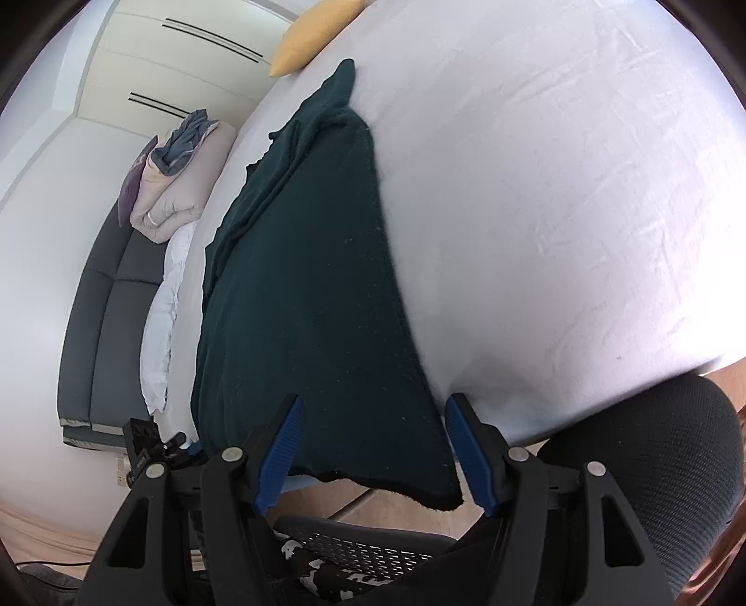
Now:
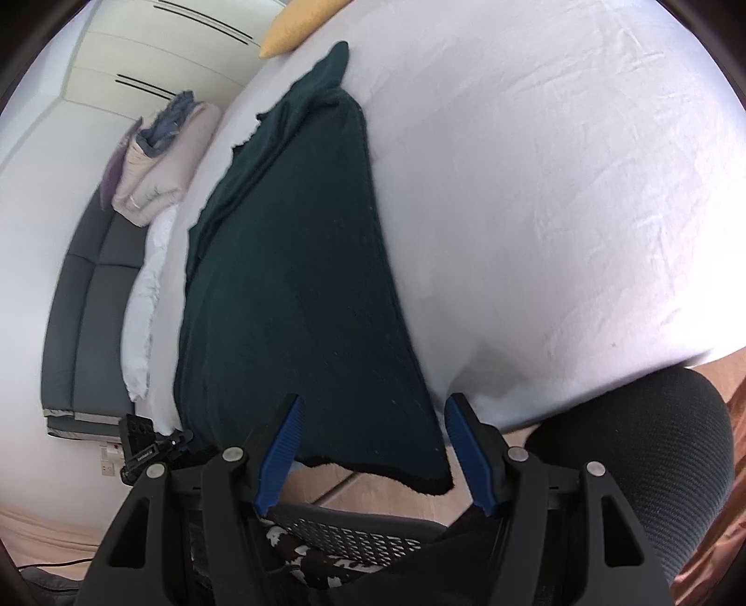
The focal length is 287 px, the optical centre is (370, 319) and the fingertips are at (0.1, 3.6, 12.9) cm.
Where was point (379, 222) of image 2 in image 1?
[386, 241]
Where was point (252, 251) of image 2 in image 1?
[267, 270]
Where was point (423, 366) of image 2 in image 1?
[431, 380]
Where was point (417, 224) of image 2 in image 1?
[423, 241]
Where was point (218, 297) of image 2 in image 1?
[235, 315]
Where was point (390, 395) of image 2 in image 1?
[399, 412]
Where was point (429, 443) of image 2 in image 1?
[438, 459]
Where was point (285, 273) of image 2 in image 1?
[299, 292]
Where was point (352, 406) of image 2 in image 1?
[364, 423]
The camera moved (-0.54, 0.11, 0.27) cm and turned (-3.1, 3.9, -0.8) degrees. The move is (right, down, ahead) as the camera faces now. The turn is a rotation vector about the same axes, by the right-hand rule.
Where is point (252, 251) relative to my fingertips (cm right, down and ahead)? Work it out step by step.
Same point in image 1: (267, 270)
Lens distortion: small
Corrected for the turn = (267, 270) rotated by (3.1, -3.9, 0.8) degrees = (244, 251)
Shift in x = 244 − 252 = -8 px, too small to triangulate
Depth ≈ 25.0 cm
Right of the camera ≈ -11.2 cm
Down from the camera ≈ -6.4 cm
From the fingertips = (right, down, depth) − fingertips = (-11.2, -6.4, 25.0) − (0.1, 3.6, 12.9) = (-11.3, -10.0, 12.1) cm
Between the fingers? no
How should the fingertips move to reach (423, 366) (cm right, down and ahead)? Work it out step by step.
Same point in image 1: (431, 380)
Lens distortion: small
Corrected for the turn = (431, 380) rotated by (3.1, -3.9, 0.8) degrees = (410, 364)
Shift in x = 410 − 423 = -13 px
Pixels from centre = 410 − 370 = 40 px
Depth = (focal length × move right − pixels from centre × move ahead) ÷ shift = (287 × (-0.54) − 40 × 0.27) ÷ (-13) = (-154.98 − 10.8) ÷ (-13) = -165.78 ÷ (-13) = 12.8 cm
Right of the camera = (x − centre x) × depth ÷ focal length = (423 − 370) × 12.8 ÷ 287 = 2.4 cm
Down from the camera = (y − centre y) × depth ÷ focal length = (366 − 319) × 12.8 ÷ 287 = 2.1 cm
From the fingertips = (right, down, depth) − fingertips = (2.4, 2.1, 12.8) − (0.1, 3.6, 12.9) = (2.3, -1.5, -0.1) cm
Between the fingers? maybe
